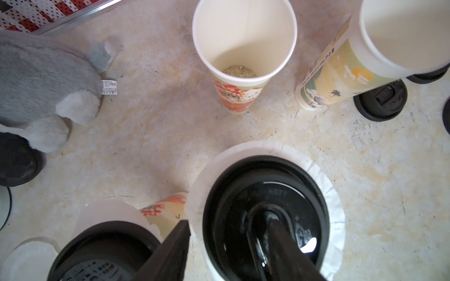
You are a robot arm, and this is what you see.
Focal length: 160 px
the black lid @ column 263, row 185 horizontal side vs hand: Right.
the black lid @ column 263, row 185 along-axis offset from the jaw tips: 1.6 centimeters.
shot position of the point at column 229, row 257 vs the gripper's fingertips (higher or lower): Lower.
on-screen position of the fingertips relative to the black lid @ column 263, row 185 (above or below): Below.
